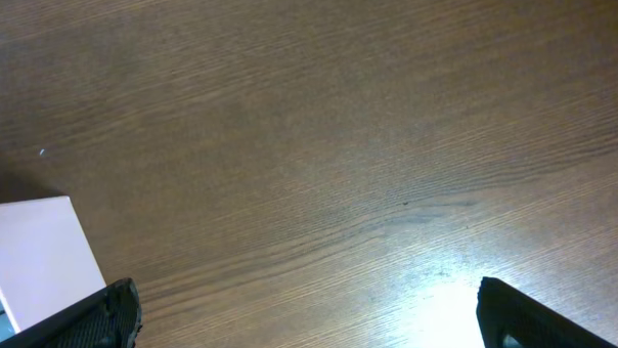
camera-nearest of the spot at pixel 492,290 and the spot at pixel 212,115: the spot at pixel 492,290
estimated depth of the spot at pixel 105,93: 29.1 cm
additional distance the spot at pixel 168,287 beyond the spot at pixel 494,330: 21.1 cm
